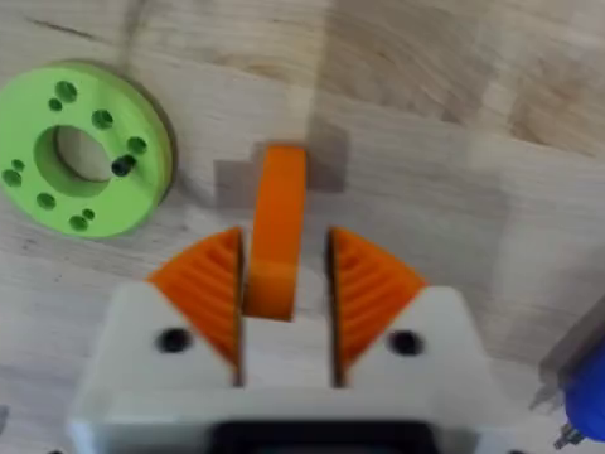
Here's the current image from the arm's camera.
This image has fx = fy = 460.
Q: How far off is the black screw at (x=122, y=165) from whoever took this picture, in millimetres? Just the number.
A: 209
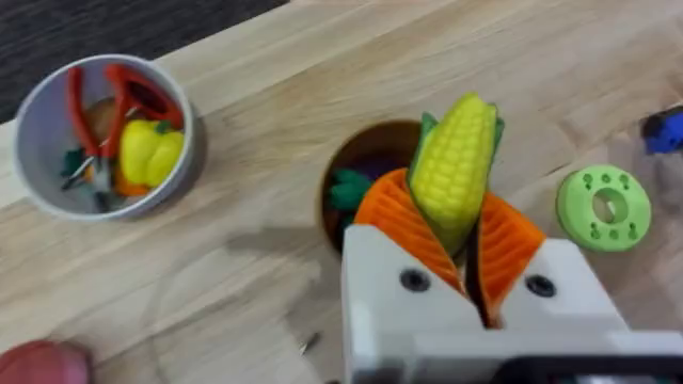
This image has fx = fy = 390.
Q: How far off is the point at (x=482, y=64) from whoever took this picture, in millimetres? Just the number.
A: 491
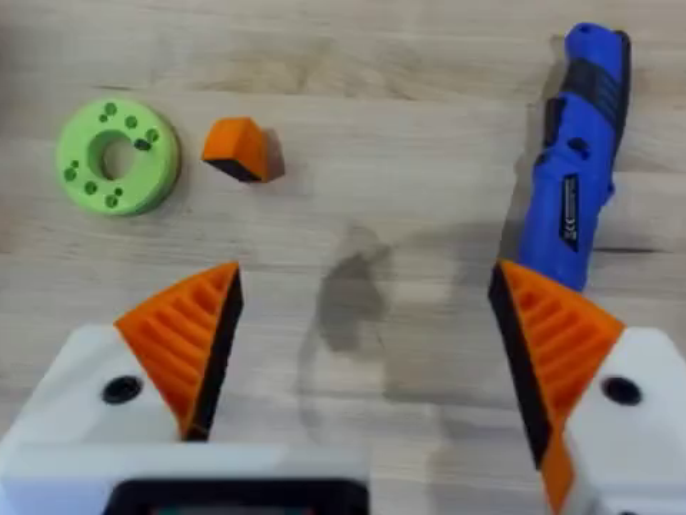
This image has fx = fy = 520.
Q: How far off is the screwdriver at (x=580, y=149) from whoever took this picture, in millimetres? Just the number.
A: 349
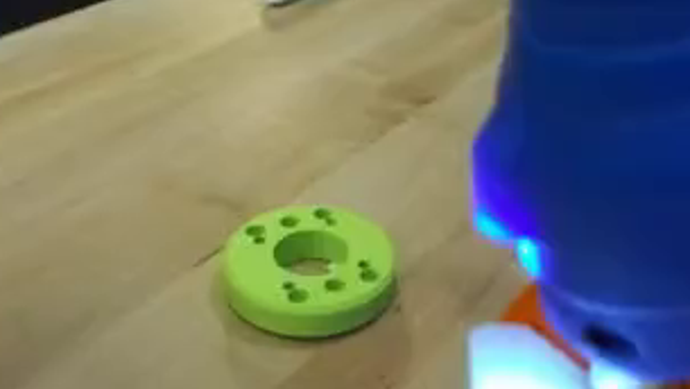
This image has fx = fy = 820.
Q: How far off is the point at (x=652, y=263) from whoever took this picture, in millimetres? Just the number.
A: 106
